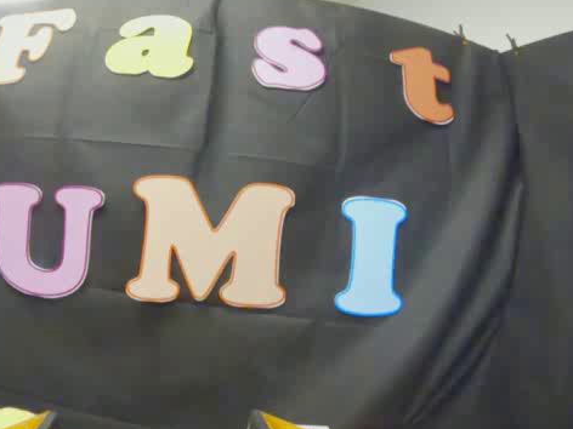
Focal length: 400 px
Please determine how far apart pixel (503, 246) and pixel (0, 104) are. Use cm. 141.5
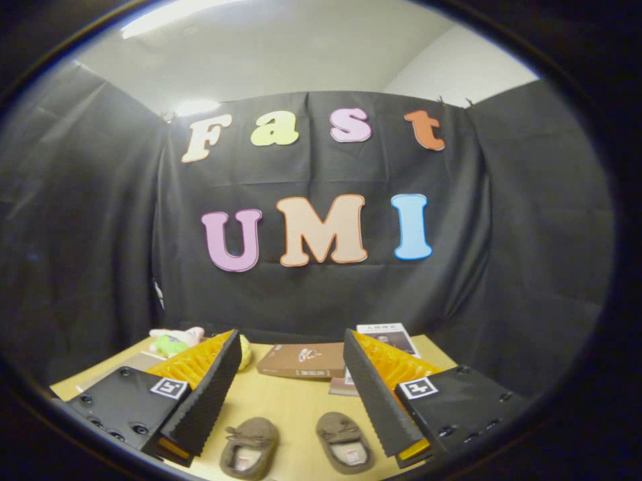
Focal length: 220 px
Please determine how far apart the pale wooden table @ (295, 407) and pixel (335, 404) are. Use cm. 9.8
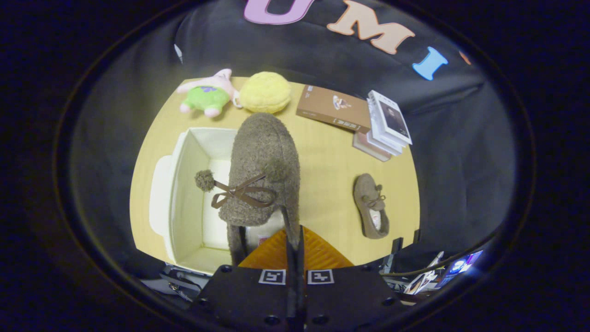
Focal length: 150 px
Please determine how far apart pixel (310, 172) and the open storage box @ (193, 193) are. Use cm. 31.8
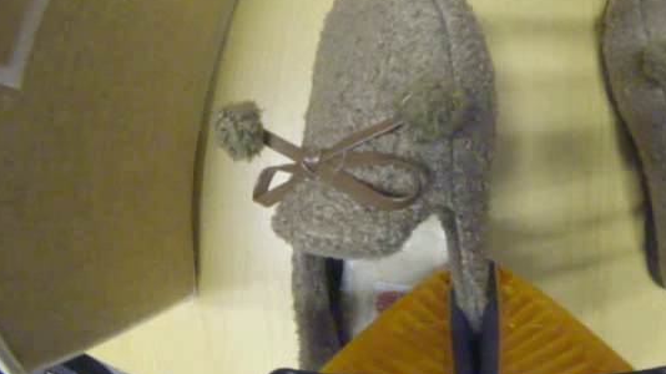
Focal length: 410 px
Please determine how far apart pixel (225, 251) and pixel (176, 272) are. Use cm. 3.6
